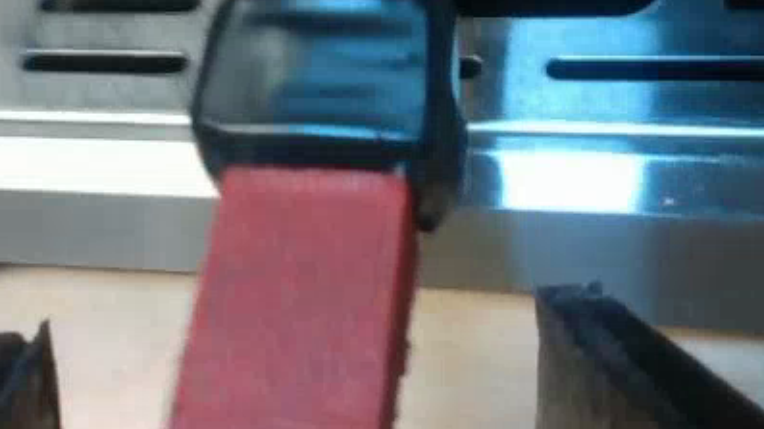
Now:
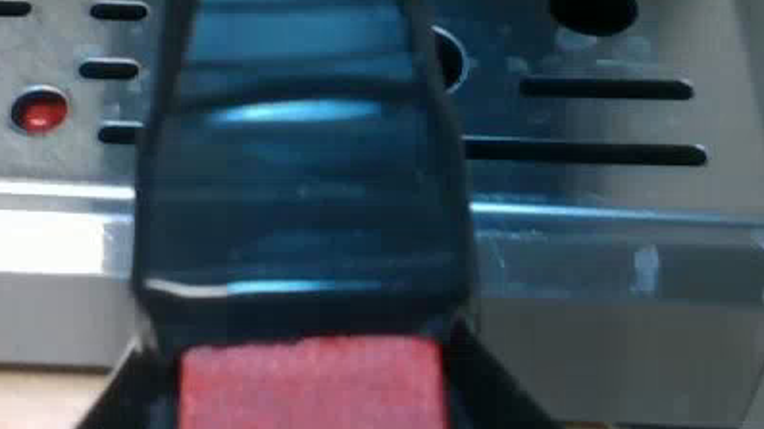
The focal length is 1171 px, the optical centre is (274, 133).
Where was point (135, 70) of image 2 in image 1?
hidden
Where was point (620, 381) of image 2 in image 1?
out of view
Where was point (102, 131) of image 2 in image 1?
hidden
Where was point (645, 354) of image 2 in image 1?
out of view
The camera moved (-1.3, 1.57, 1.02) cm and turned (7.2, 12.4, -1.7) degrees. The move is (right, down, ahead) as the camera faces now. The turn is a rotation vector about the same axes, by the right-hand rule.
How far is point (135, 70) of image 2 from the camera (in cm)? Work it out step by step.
Match in image 1: hidden, so can't triangulate
Depth by eye ~ 24.2 cm
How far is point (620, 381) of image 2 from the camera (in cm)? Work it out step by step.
Match in image 1: out of view, so can't triangulate
Depth by eye ~ 22.8 cm
